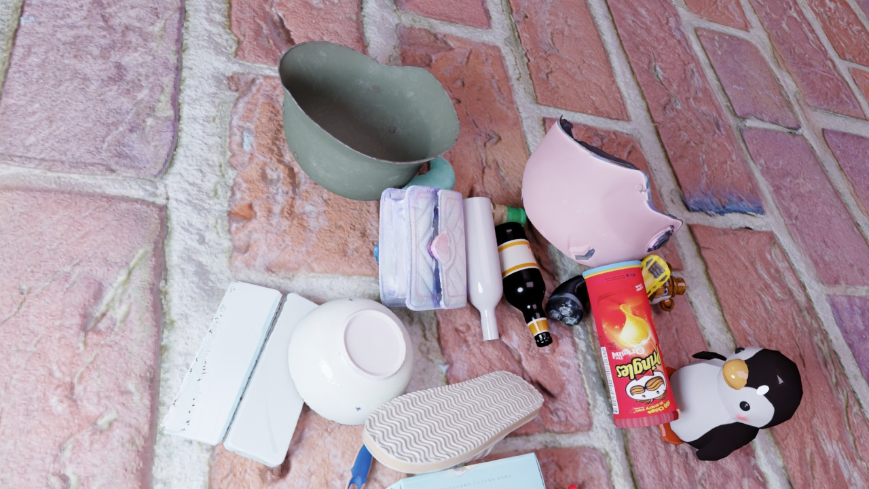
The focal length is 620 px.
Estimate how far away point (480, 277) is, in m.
0.840
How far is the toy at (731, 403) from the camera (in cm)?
84.5
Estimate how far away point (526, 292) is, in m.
0.859
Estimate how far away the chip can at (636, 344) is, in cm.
85.3
